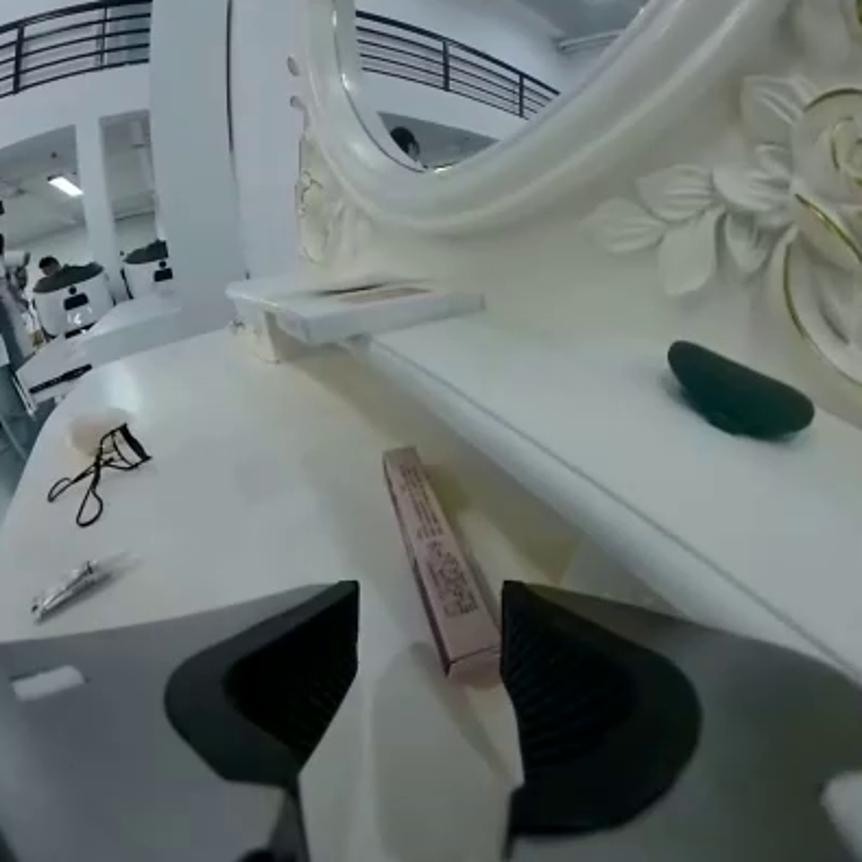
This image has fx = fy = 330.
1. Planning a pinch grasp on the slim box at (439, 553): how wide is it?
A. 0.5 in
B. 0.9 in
B
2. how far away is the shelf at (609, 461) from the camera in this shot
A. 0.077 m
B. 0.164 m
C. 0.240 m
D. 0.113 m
A
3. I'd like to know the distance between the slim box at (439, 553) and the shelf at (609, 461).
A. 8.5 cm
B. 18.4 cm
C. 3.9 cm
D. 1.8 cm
A
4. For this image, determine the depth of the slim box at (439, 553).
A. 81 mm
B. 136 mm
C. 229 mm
B
